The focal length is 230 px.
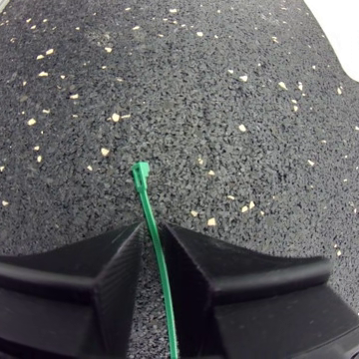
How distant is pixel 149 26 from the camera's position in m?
0.144

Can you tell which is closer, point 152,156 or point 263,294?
point 263,294

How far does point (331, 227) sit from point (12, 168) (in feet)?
0.697

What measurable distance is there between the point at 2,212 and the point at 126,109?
102 mm

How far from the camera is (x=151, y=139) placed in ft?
0.414

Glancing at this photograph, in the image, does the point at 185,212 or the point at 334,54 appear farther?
the point at 334,54

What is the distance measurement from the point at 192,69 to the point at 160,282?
5.22 inches

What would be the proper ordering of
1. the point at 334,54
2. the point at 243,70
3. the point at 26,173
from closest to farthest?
the point at 26,173 → the point at 243,70 → the point at 334,54

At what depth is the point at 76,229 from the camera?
11.1cm

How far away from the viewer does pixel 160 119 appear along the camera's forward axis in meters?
0.129

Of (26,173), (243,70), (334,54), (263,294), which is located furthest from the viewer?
(334,54)

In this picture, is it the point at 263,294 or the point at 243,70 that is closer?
the point at 263,294

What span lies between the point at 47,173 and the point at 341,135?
0.211 meters

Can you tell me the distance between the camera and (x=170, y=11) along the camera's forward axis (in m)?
0.151

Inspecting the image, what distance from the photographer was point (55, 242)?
10.8 centimetres

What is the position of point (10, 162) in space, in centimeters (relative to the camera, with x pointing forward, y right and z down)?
(11.3, -10.5, -0.9)

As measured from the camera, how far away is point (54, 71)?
5.07 inches

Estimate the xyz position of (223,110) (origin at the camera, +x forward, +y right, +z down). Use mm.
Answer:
(135, 28, -43)

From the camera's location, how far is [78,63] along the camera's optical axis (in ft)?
0.432

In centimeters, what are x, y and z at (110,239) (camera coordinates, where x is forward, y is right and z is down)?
(7.1, -2.3, 2.0)

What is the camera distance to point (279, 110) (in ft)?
0.461

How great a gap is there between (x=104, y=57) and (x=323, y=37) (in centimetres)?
22.3

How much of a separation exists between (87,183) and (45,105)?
0.203ft
